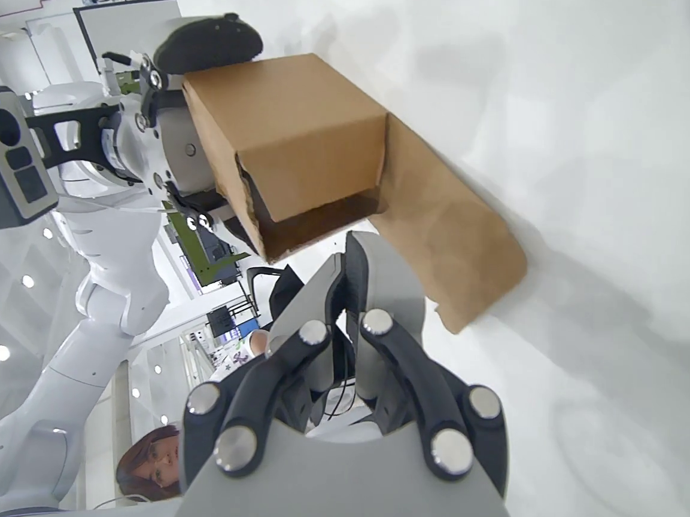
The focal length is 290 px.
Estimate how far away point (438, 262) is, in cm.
15.4
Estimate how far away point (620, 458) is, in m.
0.108
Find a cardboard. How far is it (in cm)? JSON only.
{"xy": [304, 155], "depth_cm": 12.8}
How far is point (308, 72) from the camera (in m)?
0.158
